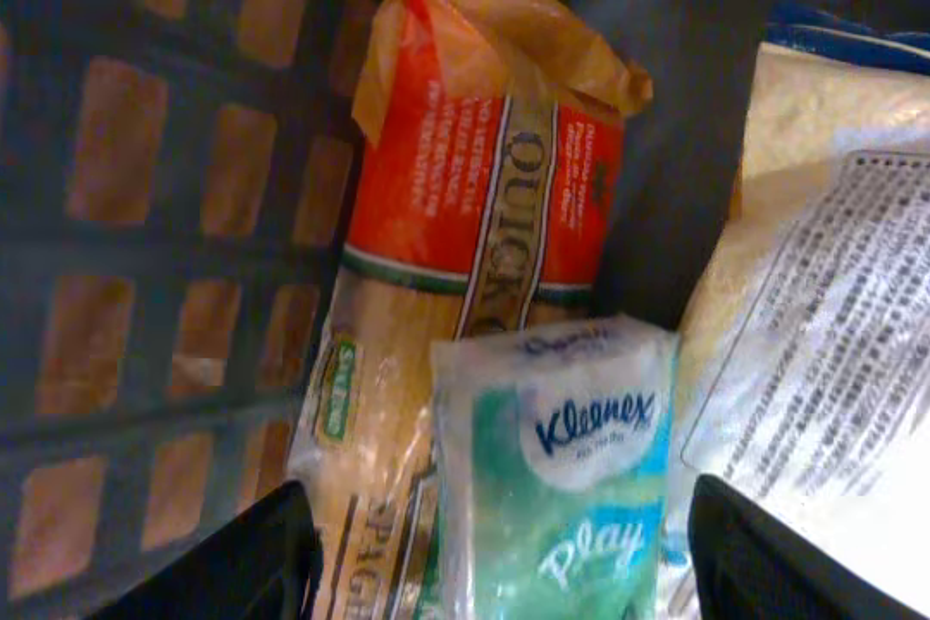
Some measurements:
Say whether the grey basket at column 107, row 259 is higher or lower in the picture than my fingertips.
Higher.

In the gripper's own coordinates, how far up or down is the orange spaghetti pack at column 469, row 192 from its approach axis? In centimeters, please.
4 cm up.

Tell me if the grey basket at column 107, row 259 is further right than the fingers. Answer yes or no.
No.

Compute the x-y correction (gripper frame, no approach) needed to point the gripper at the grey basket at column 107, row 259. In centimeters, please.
7 cm to the left, then 4 cm up.

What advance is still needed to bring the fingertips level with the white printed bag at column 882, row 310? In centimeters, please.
About 4 cm.

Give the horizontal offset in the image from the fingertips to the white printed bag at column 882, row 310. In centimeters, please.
8 cm to the right.

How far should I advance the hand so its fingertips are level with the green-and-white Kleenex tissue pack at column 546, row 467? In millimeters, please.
About 19 mm.

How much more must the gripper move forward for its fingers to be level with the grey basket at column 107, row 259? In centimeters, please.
About 3 cm.

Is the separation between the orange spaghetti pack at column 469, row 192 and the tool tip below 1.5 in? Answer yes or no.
No.

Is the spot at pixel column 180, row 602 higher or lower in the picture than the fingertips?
Lower.

